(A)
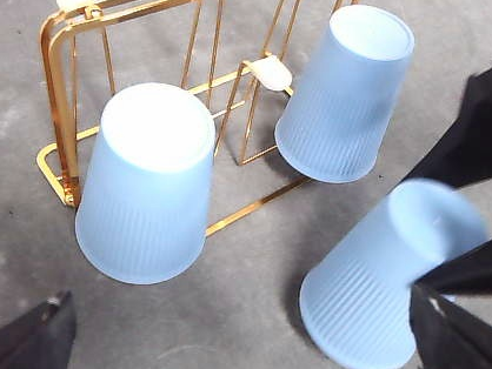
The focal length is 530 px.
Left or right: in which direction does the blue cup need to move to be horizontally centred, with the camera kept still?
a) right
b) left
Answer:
b
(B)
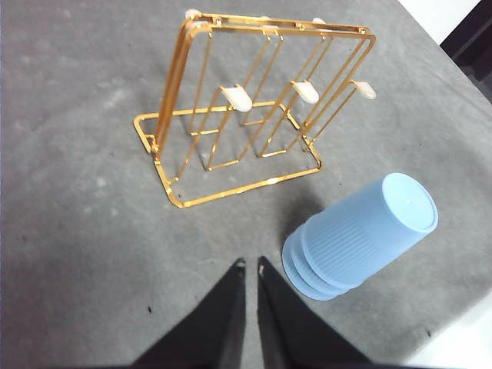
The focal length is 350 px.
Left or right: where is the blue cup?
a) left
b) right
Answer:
b
